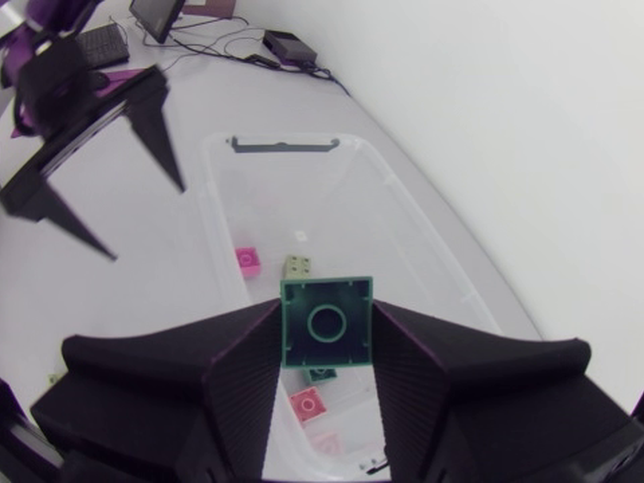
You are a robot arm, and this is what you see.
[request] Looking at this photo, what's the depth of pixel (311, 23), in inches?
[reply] Approx. 36.6 inches.
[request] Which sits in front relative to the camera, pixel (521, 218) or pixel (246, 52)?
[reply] Pixel (521, 218).
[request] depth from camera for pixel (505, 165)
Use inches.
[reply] Approx. 20.1 inches.
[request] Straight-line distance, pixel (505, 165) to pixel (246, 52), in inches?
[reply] Approx. 33.5 inches.
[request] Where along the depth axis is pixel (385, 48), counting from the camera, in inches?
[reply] Approx. 27.1 inches.
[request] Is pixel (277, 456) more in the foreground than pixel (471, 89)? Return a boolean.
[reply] True
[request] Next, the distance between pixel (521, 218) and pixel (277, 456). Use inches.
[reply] Approx. 22.3 inches.
